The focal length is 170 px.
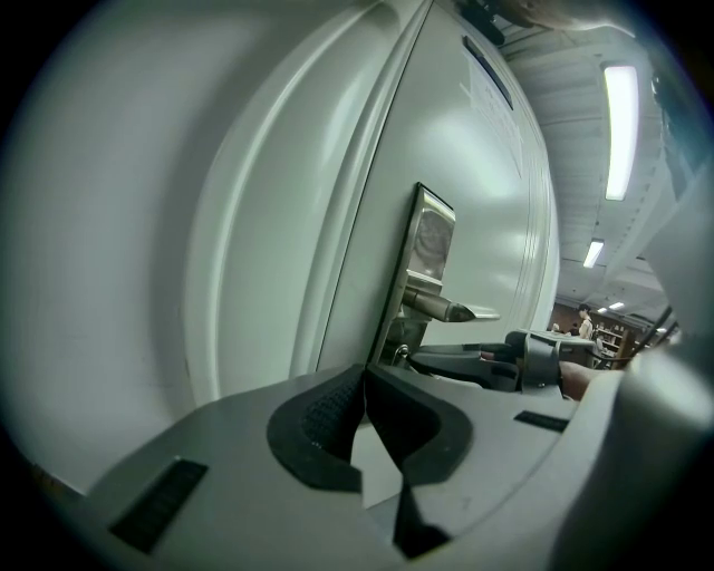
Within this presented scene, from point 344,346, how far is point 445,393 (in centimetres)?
12.0

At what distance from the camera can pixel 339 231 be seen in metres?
0.14

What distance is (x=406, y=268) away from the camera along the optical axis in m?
0.17

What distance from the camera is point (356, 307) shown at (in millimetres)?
166

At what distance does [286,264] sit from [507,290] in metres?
0.52

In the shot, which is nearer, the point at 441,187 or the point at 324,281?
the point at 324,281

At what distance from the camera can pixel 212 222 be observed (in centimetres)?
7.7

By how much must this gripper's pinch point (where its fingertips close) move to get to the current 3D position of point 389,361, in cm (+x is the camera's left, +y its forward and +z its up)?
(-2.7, 7.8, -4.0)

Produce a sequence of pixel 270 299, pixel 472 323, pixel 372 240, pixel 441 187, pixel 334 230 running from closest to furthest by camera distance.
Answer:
pixel 270 299 < pixel 334 230 < pixel 372 240 < pixel 441 187 < pixel 472 323

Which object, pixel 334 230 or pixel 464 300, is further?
pixel 464 300

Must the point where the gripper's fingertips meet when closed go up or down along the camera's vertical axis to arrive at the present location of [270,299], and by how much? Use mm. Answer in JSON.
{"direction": "up", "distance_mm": 42}

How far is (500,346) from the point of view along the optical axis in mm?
136

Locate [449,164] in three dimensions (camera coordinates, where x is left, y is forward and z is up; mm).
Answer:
(-123, 189, 166)

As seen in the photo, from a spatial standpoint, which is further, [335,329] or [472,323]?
[472,323]

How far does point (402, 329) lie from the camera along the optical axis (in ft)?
0.61

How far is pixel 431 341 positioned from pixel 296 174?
26.1 cm

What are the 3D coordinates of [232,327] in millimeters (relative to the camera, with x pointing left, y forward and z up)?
(88, 98, -30)

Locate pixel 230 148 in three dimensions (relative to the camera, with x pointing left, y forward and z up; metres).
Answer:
(0.080, 0.071, 0.083)

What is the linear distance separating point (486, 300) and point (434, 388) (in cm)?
33.7

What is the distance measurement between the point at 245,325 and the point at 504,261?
1.603 feet

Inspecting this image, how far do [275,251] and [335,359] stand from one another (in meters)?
0.12

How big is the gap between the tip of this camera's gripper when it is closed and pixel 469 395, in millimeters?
66

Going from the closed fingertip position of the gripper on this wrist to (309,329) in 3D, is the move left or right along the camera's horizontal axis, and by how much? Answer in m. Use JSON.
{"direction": "left", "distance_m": 0.053}

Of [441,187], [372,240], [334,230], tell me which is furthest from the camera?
[441,187]

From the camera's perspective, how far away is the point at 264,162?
0.280ft

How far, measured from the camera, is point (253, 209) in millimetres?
90

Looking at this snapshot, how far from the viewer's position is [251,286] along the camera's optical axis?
0.10 meters
